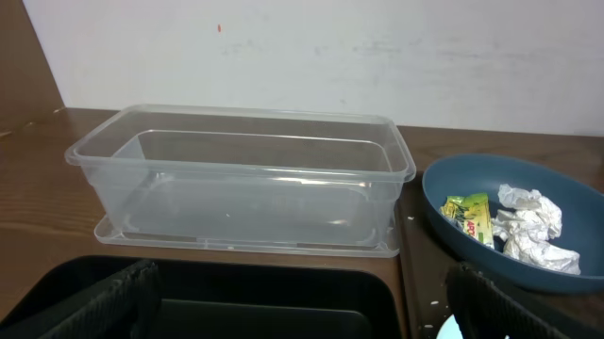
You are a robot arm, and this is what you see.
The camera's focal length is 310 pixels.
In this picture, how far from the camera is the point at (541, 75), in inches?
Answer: Around 21.4 inches.
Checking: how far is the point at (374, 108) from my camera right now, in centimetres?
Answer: It's roughly 59.8 centimetres from the lens.
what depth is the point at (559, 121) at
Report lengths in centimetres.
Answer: 58.4 centimetres or so.
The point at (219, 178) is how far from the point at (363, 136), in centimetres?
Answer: They're about 18.9 centimetres apart.
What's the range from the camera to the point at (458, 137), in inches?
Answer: Around 22.5 inches.
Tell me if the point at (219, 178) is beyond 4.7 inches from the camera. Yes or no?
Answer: Yes
